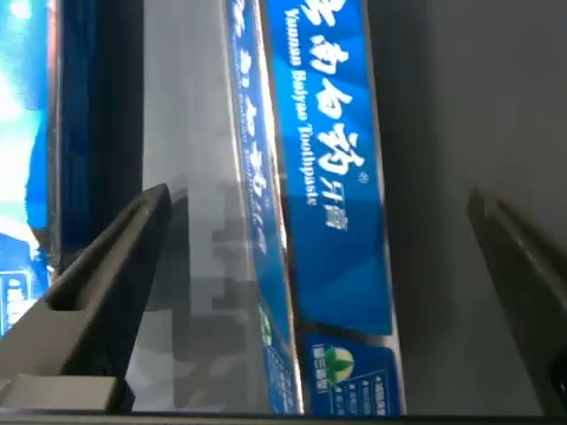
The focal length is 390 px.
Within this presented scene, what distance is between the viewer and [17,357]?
7.1cm

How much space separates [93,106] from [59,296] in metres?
0.072

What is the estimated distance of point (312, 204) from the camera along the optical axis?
0.368 feet

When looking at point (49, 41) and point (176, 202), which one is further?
point (176, 202)

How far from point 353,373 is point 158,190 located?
3.29 inches

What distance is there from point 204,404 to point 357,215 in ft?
0.303

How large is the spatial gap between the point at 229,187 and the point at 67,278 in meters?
0.072

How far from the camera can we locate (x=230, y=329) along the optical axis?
0.485 ft

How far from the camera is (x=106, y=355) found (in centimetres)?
8.6

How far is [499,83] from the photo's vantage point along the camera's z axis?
197mm

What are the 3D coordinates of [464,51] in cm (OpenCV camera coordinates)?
(9.0, -8.0, 19.2)

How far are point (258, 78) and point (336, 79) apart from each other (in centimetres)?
2.3

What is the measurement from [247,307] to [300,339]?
0.043m

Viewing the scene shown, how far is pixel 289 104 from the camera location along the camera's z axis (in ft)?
0.366

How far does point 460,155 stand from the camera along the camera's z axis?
189 mm

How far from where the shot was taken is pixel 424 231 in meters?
0.186

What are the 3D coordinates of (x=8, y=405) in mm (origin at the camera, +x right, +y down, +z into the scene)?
(-44, 31, 63)

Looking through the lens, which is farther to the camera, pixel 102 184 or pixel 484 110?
pixel 484 110

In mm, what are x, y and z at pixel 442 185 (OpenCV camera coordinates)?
(76, -13, 187)

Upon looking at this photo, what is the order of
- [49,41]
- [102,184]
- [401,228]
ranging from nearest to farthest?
[49,41] → [102,184] → [401,228]

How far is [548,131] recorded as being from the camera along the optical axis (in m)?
0.203

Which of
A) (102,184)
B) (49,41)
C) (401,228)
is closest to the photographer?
(49,41)
